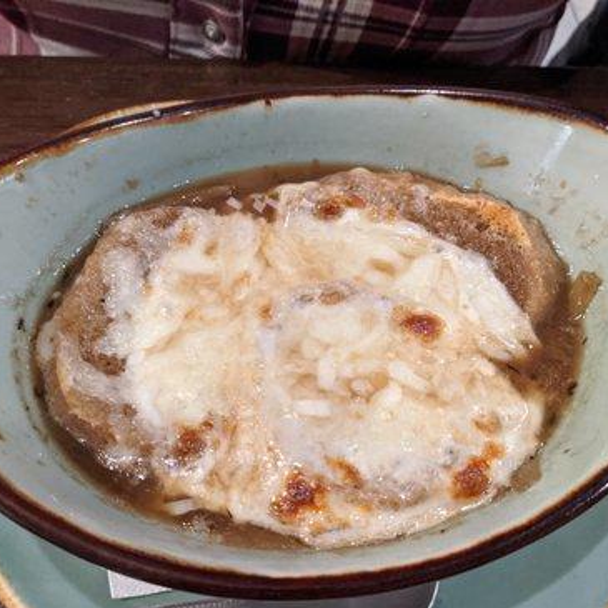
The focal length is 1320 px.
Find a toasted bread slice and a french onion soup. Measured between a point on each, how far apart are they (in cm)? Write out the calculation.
Toasted bread slice: pixel (470, 230), depth ≈ 33.2 cm
French onion soup: pixel (315, 355), depth ≈ 30.0 cm
Offset across the image ≈ 5.0 cm
Depth offset = 33.2 - 30.0 = 3.2 cm
Straight-line distance = √(offset across the image² + depth offset²) = √(5.0² + 3.2²) = 5.9 cm
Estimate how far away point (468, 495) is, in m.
0.286
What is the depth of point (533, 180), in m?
0.347
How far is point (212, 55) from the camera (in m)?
0.438
